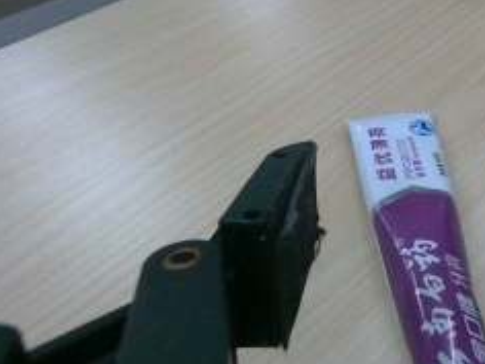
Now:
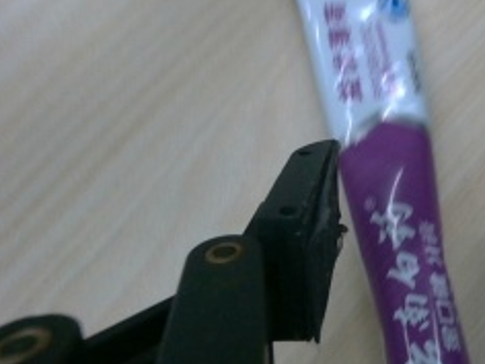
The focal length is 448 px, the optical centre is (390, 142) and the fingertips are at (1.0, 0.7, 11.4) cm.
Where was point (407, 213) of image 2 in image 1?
[432, 246]
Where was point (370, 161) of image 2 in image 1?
[400, 215]
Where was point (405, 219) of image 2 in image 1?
[431, 249]
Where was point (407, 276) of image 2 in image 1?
[434, 292]
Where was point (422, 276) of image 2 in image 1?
[448, 293]
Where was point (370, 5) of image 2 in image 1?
[403, 128]
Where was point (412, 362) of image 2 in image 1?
out of view
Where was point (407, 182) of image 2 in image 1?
[432, 227]
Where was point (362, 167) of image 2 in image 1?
[392, 219]
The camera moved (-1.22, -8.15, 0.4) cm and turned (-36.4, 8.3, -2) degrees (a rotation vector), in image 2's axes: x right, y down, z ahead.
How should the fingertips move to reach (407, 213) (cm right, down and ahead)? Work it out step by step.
Match in image 1: (432, 246)
Lens distortion: small
With the camera's turn undone = (432, 246) rotated by (36.4, -8.3, 2) degrees = (367, -51)
Disparity in y = -51 − 213 = -264 px
Pixels from centre = -51 − 142 = -193 px
Depth = (focal length × move down − pixels from centre × move ahead) ÷ disparity = (448 × (-8.15) − (-193) × 0.4) ÷ (-264) = (-3651.2 − (-77.2)) ÷ (-264) = -3574 ÷ (-264) = 13.5 cm
Right of the camera = (x − centre x) × depth ÷ focal length = (407 − 390) × 13.5 ÷ 448 = 0.5 cm
Down from the camera = (y − centre y) × depth ÷ focal length = (213 − 142) × 13.5 ÷ 448 = 2.1 cm
From the fingertips = (right, down, depth) − fingertips = (0.5, 2.1, 13.5) − (1.0, 0.7, 11.4) = (-0.5, 1.4, 2.1) cm
If I closed now, would that point be between the fingertips? no
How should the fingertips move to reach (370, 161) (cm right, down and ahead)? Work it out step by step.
Match in image 1: (400, 215)
Lens distortion: small
With the camera's turn undone = (400, 215) rotated by (36.4, -8.3, 2) degrees = (333, -90)
Disparity in y = -90 − 161 = -251 px
Pixels from centre = -90 − 142 = -232 px
Depth = (focal length × move down − pixels from centre × move ahead) ÷ disparity = (448 × (-8.15) − (-232) × 0.4) ÷ (-251) = (-3651.2 − (-92.8)) ÷ (-251) = -3558.4 ÷ (-251) = 14.2 cm
Right of the camera = (x − centre x) × depth ÷ focal length = (370 − 390) × 14.2 ÷ 448 = -0.6 cm
Down from the camera = (y − centre y) × depth ÷ focal length = (161 − 142) × 14.2 ÷ 448 = 0.6 cm
From the fingertips = (right, down, depth) − fingertips = (-0.6, 0.6, 14.2) − (1.0, 0.7, 11.4) = (-1.6, -0.1, 2.8) cm
If I closed now, would that point be between the fingertips? no
